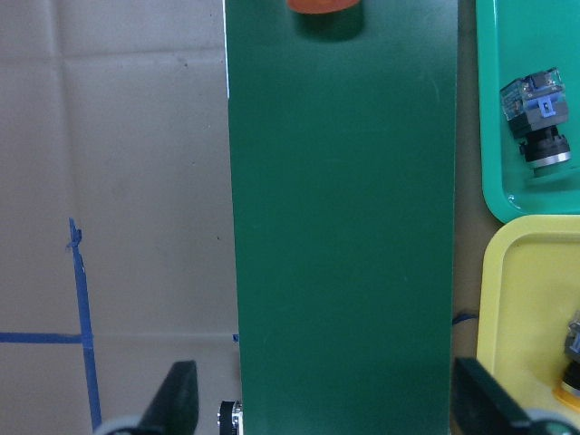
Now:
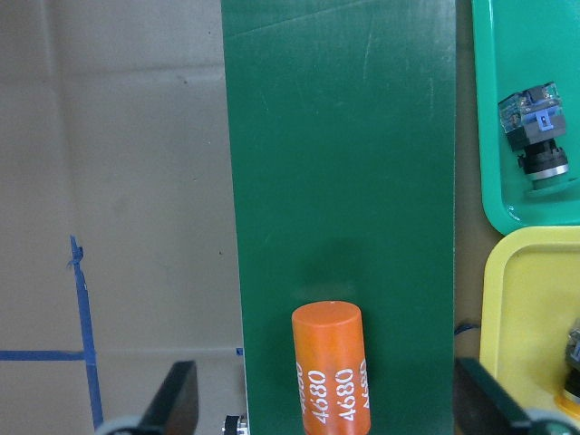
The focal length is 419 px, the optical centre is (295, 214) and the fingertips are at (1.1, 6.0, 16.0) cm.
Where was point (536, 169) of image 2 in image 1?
[538, 156]
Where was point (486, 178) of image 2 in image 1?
[486, 166]
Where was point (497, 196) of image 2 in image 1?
[498, 184]
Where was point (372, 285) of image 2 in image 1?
[369, 277]
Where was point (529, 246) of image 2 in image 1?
[529, 234]
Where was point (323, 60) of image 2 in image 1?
[324, 53]
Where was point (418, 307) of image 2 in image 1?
[415, 301]
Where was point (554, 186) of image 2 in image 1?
[555, 173]
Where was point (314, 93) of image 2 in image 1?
[315, 87]
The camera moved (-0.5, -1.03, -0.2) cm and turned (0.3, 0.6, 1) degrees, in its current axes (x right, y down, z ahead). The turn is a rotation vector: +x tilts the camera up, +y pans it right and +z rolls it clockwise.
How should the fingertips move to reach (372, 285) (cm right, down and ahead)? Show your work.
In image 1: (369, 277)
Lens distortion: small
Without the rotation = (369, 277) rotated by (-0.3, -0.6, -1) degrees = (366, 278)
Disparity in y = 278 − 285 = -7 px, too small to triangulate
Estimated depth ≈ 28.9 cm
Right of the camera = (x − centre x) × depth / focal length = (372 − 295) × 28.9 / 419 = 5.3 cm
Down from the camera = (y − centre y) × depth / focal length = (285 − 214) × 28.9 / 419 = 4.9 cm
From the fingertips = (right, down, depth) − fingertips = (5.3, 4.9, 28.9) − (1.1, 6.0, 16.0) = (4.2, -1.1, 12.9) cm
If I closed now, would that point be between the fingertips? no
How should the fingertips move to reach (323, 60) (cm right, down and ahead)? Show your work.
In image 1: (324, 53)
Lens distortion: small
Without the rotation = (324, 53) rotated by (-0.3, -0.6, -1) degrees = (317, 55)
Disparity in x = 317 − 323 = -6 px, too small to triangulate
Estimated depth ≈ 27.1 cm
Right of the camera = (x − centre x) × depth / focal length = (323 − 295) × 27.1 / 419 = 1.8 cm
Down from the camera = (y − centre y) × depth / focal length = (60 − 214) × 27.1 / 419 = -10.0 cm
From the fingertips = (right, down, depth) − fingertips = (1.8, -10.0, 27.1) − (1.1, 6.0, 16.0) = (0.7, -16.0, 11.1) cm
If I closed now, would that point be between the fingertips? no
